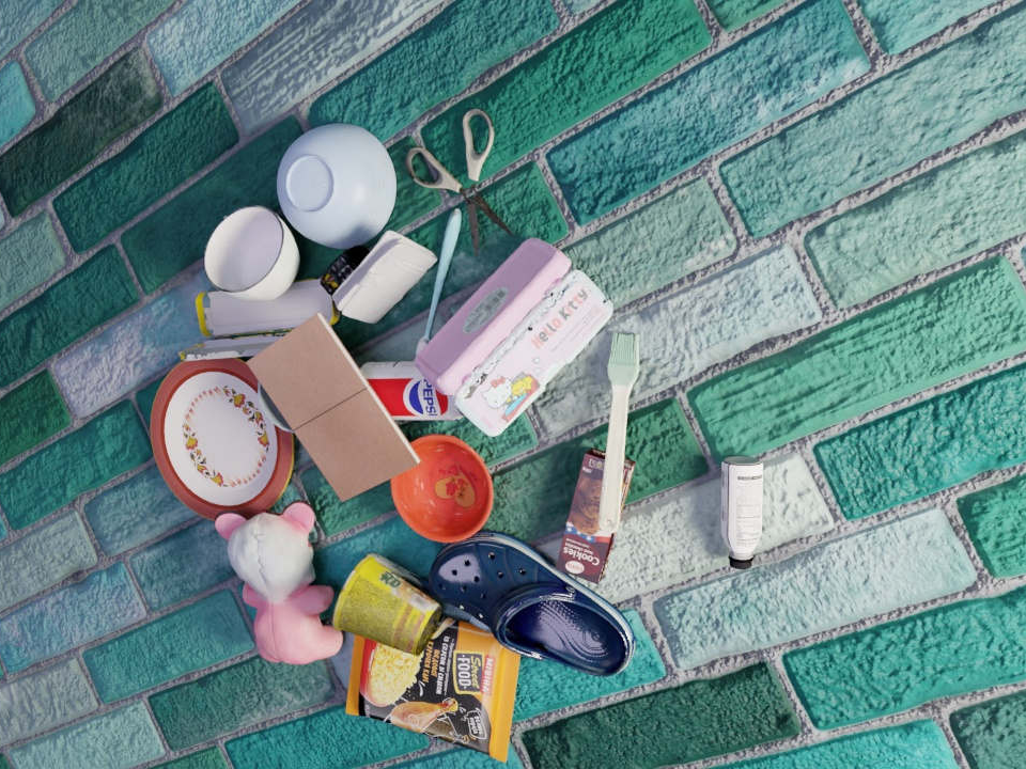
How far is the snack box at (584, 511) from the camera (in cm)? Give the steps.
Edge pixels: (603, 452), (568, 572)
Actual size across the line of sight: about 14.1 cm
Size in pixels = sqrt((603 - 568)^2 + (572 - 452)^2) = 125 px
Focal length: about 980 px
Distance = focal length * actual size / size in pixels = 980 * 14.1 / 125 = 110.5 cm
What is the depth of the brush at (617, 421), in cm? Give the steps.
Edge pixels: (625, 333), (614, 533)
Actual size across the line of sight: about 21.8 cm
Size in pixels = sqrt((625 - 614)^2 + (533 - 333)^2) = 200 px
Distance = focal length * actual size / size in pixels = 980 * 21.8 / 200 = 106.8 cm
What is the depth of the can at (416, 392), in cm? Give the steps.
Edge pixels: (360, 367), (462, 417)
Actual size across the line of sight: about 13.2 cm
Size in pixels = sqrt((462 - 360)^2 + (417 - 367)^2) = 114 px
Distance = focal length * actual size / size in pixels = 980 * 13.2 / 114 = 113.5 cm
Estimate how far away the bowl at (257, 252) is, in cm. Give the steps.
Edge pixels: (204, 253), (299, 252)
Actual size across the line of sight: about 11.7 cm
Size in pixels = sqrt((299 - 204)^2 + (253 - 252)^2) = 95 px
Distance = focal length * actual size / size in pixels = 980 * 11.7 / 95 = 120.7 cm
